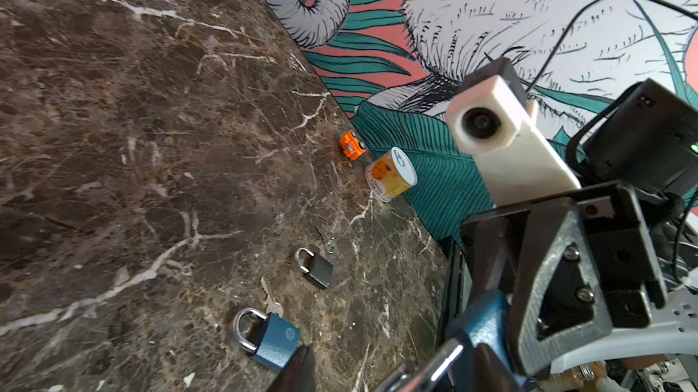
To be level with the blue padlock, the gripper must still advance 5in.
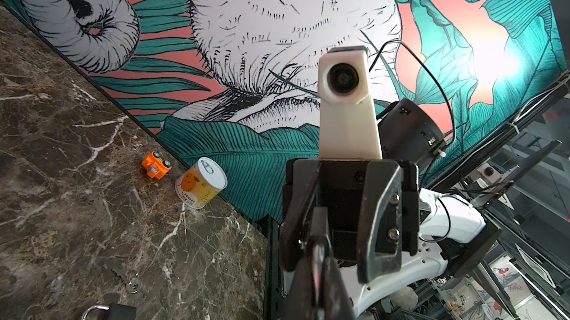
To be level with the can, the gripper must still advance 13in.
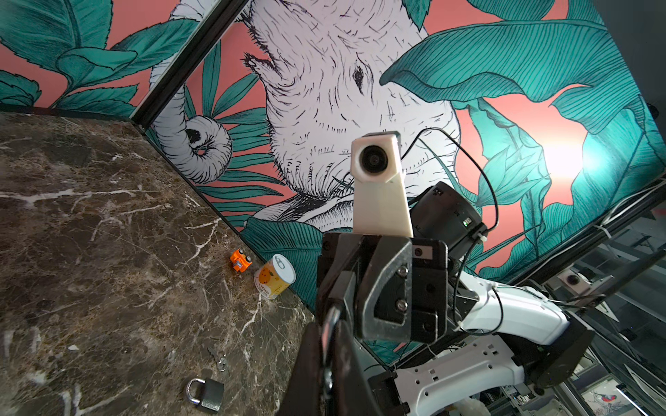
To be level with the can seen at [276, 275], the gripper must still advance 13in.
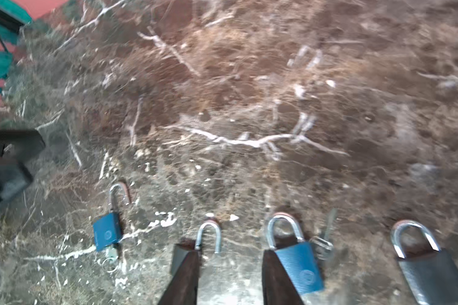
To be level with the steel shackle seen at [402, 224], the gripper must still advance 2in.
